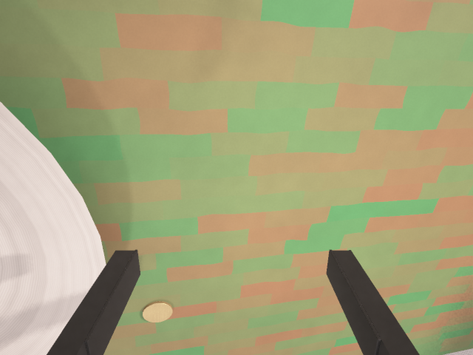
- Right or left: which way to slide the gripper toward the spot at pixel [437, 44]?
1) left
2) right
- 2)
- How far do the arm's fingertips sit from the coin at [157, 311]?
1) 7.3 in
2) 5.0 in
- 2)
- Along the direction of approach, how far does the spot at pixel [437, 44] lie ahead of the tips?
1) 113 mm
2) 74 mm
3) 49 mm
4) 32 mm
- 2)
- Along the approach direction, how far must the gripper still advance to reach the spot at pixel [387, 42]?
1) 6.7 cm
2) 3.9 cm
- 1)
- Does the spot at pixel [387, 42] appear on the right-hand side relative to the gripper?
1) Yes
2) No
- 1)
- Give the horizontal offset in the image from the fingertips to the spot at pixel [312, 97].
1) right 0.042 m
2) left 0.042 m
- 1)
